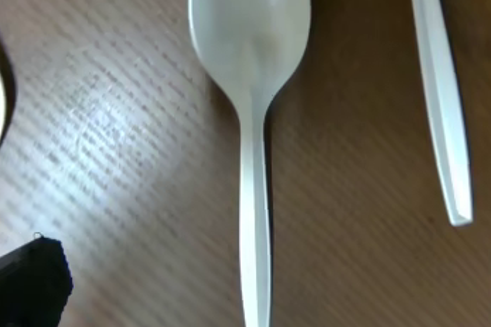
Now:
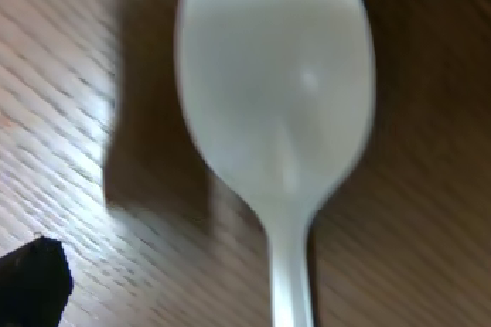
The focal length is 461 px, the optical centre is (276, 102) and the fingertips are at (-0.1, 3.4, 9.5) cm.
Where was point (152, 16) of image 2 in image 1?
out of view
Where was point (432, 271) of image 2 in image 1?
[347, 155]
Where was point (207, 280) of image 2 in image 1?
[193, 163]
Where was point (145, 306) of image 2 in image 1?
[146, 182]
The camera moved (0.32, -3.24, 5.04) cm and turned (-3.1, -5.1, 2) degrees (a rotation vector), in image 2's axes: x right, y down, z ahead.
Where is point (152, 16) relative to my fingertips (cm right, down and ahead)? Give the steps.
Match in image 1: out of view, so can't triangulate
Estimated depth ≈ 9.6 cm
Right of the camera = (x - centre x) * depth / focal length = (152 - 276) * 9.6 / 461 = -2.6 cm
Down from the camera = (y - centre y) * depth / focal length = (16 - 102) * 9.6 / 461 = -1.8 cm
From the fingertips = (right, down, depth) - fingertips = (-2.6, -1.8, 9.6) - (-0.1, 3.4, 9.5) = (-2.5, -5.2, 0.1) cm
Between the fingers? no
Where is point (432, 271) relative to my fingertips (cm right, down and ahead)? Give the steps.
Match in image 1: (347, 155)
Lens distortion: small
With the camera's turn undone = (347, 155) rotated by (3.1, 5.1, -2) degrees = (391, 127)
Parallax in y = 127 - 271 = -144 px
Pixels from centre = 127 - 102 = 25 px
Depth = (focal length * move down - pixels from centre * move ahead) / parallax = (461 * (-3.24) - 25 * 5.04) / (-144) = (-1493.64 - 126) / (-144) = -1619.64 / (-144) = 11.2 cm
Right of the camera = (x - centre x) * depth / focal length = (432 - 276) * 11.2 / 461 = 3.8 cm
Down from the camera = (y - centre y) * depth / focal length = (271 - 102) * 11.2 / 461 = 4.1 cm
From the fingertips = (right, down, depth) - fingertips = (3.8, 4.1, 11.2) - (-0.1, 3.4, 9.5) = (3.9, 0.7, 1.7) cm
Between the fingers? maybe
